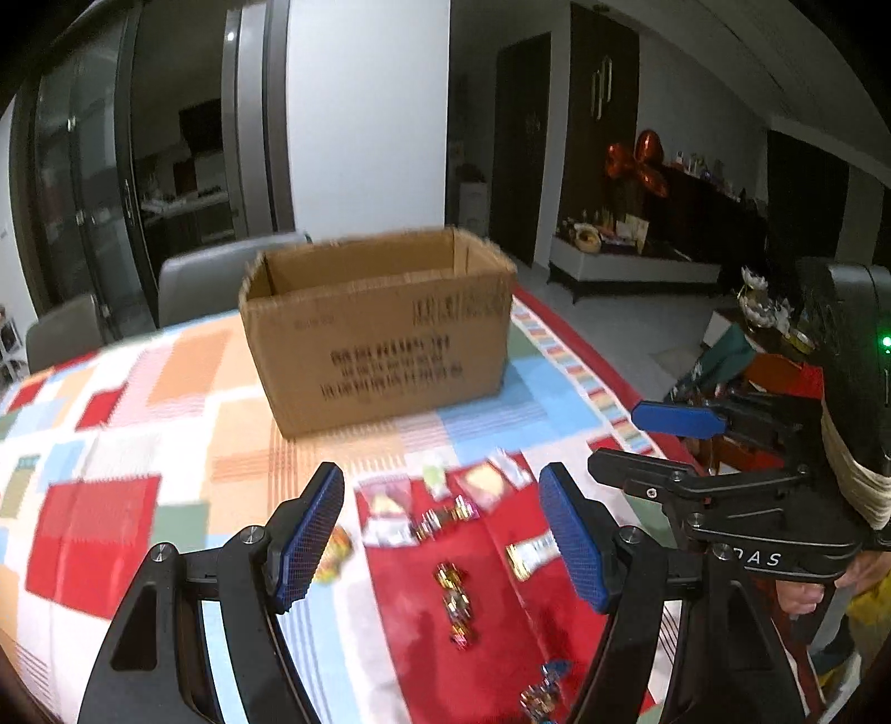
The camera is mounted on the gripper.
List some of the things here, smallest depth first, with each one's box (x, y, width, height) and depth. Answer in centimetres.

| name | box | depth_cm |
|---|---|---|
| wrapped candy | [434, 562, 42, 88] | 19.1 |
| wrapped candy | [313, 525, 40, 59] | 22.0 |
| wrapped candy | [506, 530, 54, 52] | 22.6 |
| wrapped candy | [362, 517, 57, 30] | 24.3 |
| wrapped candy | [413, 496, 66, 45] | 24.3 |
| brown cardboard box | [239, 228, 277, 211] | 26.1 |
| wrapped candy | [355, 473, 57, 45] | 26.8 |
| wrapped candy | [455, 454, 59, 58] | 27.8 |
| wrapped candy | [422, 454, 29, 48] | 28.2 |
| wrapped candy | [487, 448, 46, 42] | 29.1 |
| gray chair | [158, 232, 150, 96] | 55.0 |
| red foil balloon | [637, 163, 31, 35] | 177.4 |
| red foil balloon | [634, 129, 30, 38] | 181.8 |
| red foil balloon | [606, 143, 31, 36] | 184.6 |

